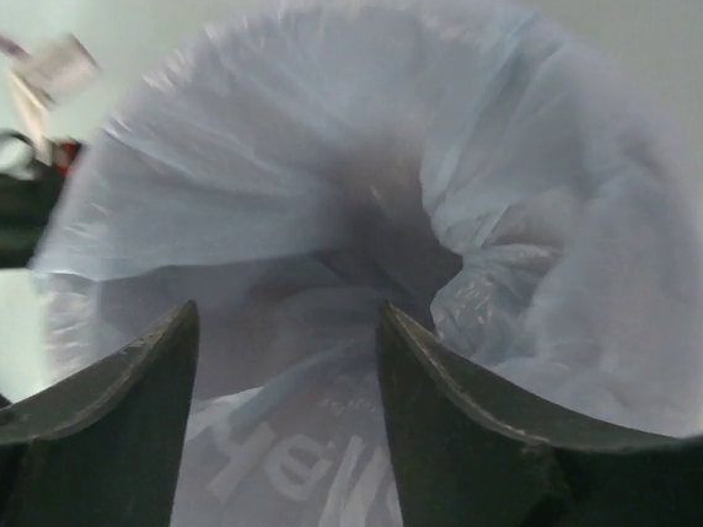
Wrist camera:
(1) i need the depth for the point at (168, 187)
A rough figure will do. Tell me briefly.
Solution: It's roughly 24 cm from the lens.
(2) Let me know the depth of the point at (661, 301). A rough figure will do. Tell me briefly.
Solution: The camera is 18 cm from the point at (661, 301).
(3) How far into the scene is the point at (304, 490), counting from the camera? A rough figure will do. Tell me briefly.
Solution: Around 23 cm.
